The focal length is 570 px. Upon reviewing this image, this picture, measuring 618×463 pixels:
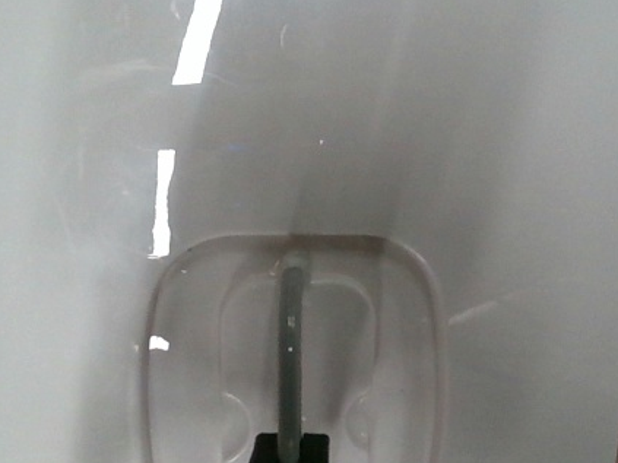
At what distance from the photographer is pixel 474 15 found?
0.605ft

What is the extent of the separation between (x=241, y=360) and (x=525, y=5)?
6.02 inches

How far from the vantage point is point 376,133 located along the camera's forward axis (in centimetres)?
19.0

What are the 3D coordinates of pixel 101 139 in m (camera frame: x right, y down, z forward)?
(-0.066, -0.029, 0.184)

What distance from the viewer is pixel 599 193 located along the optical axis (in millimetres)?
203

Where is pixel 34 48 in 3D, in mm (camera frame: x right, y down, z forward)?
(-82, -55, 174)

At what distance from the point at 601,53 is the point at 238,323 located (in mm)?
155

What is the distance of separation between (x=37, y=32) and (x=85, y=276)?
7.7 centimetres

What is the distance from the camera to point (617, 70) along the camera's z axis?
19.3 centimetres

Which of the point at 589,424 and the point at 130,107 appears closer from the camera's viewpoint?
the point at 130,107

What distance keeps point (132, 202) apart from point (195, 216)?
0.021 m

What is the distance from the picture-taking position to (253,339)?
198mm

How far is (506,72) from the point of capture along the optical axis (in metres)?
0.190

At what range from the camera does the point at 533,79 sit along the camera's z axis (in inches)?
7.55

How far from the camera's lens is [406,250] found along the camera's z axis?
0.206 meters

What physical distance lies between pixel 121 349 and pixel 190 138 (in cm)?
7.7

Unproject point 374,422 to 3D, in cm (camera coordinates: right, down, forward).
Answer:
(2.5, 7.2, 21.1)

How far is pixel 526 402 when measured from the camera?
21.6 centimetres

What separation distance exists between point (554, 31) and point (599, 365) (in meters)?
0.126
